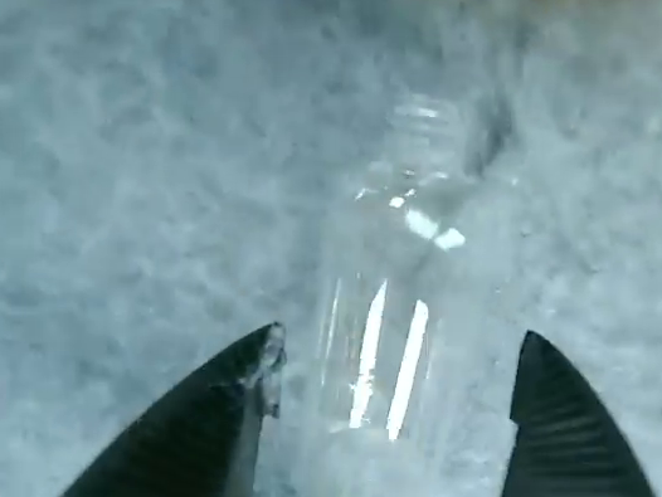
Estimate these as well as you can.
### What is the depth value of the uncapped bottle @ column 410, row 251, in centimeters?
The depth is 16.1 centimeters.

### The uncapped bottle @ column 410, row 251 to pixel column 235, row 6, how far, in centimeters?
Just about 7.9 centimeters.

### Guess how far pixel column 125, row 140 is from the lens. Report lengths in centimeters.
It's roughly 15.2 centimeters from the lens.

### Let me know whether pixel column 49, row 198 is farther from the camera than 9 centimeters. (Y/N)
Y

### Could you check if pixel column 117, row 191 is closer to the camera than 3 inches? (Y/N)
N

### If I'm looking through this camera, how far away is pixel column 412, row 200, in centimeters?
Roughly 15.5 centimeters.

